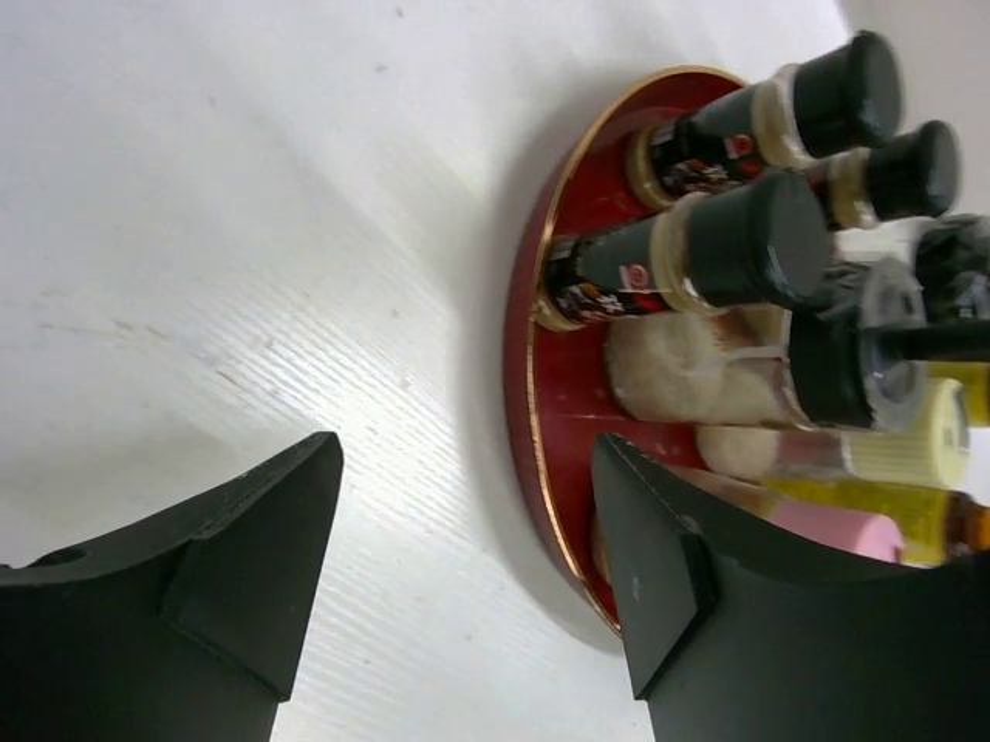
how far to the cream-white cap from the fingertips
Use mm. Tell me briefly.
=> The cream-white cap sits 205 mm from the gripper's fingertips.
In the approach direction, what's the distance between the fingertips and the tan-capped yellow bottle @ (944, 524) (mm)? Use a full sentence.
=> Along the tool axis, the tan-capped yellow bottle @ (944, 524) sits beyond the tool tip by 34 mm.
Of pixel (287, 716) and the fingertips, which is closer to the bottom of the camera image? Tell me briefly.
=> Pixel (287, 716) is nearer the bottom of the camera image than the fingertips.
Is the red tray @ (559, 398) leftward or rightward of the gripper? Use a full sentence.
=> Compared with the jaws, the red tray is off to the right.
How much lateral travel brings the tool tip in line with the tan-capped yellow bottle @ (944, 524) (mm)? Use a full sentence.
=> The horizontal offset in the image from the tool tip to the tan-capped yellow bottle @ (944, 524) is 205 mm right.
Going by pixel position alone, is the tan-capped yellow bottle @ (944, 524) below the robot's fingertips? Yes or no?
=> Yes.
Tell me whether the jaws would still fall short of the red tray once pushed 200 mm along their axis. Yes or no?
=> No.
